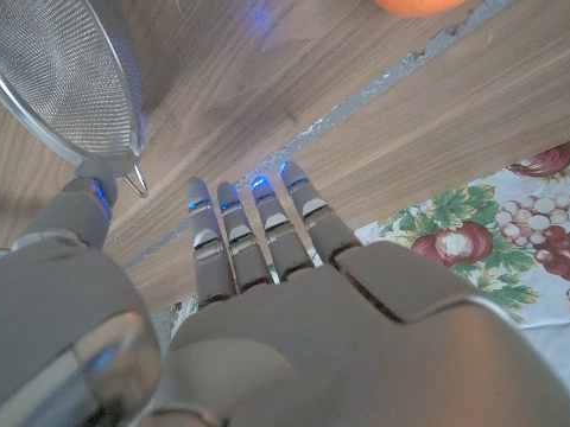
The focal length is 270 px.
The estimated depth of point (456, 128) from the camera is 0.331 m.
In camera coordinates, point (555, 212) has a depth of 0.375 m.
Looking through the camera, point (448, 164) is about 0.388 m away.
